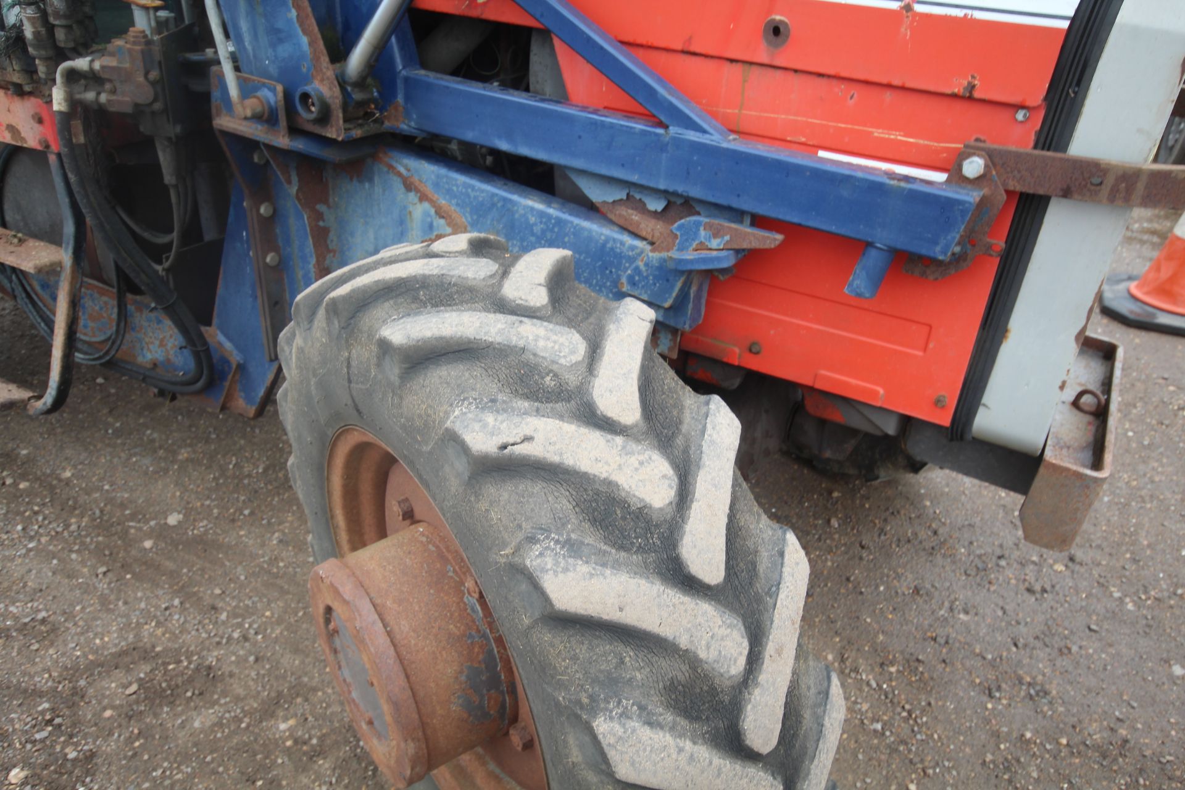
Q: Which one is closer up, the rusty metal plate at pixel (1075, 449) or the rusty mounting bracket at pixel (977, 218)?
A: rusty mounting bracket
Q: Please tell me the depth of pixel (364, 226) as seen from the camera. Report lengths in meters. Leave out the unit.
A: 1.99
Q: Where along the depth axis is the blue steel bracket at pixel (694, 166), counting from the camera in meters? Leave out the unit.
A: 1.60
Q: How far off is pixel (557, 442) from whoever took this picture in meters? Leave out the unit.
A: 1.27
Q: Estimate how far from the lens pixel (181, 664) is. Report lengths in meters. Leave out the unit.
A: 1.99
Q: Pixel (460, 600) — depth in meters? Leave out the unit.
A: 1.44
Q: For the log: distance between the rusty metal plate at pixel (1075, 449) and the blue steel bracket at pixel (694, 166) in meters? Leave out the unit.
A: 0.70
